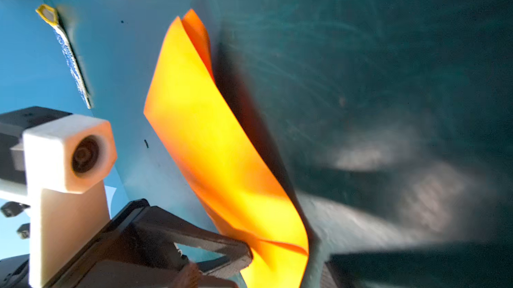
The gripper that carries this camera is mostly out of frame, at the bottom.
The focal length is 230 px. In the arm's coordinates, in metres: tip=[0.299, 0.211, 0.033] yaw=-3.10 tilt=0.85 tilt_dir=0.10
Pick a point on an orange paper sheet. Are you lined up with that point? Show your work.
Orange paper sheet: at (245, 200)
Where the gripper would land if lowered vertically: (287, 246)
Error right in the image ≈ -0.027 m
Error up in the image ≈ 0.010 m
Image right, in the arm's axes = (cos(yaw), sin(yaw)) = (cos(-3.10), sin(-3.10)) = (-0.999, -0.042)
Image up, in the arm's axes = (-sin(yaw), cos(yaw)) = (0.042, -0.999)
Move = error right × image right + error up × image up = -0.027 × (-0.999, -0.042) + 0.010 × (0.042, -0.999) = (0.027, -0.009) m
Target = tip + move = (0.299, 0.211) + (0.027, -0.009) = (0.326, 0.202) m
Length of the move = √(0.027² + (-0.009)²) = 0.028 m
Lined up (within 0.02 m)? 0.028 ≥ 0.02, so no
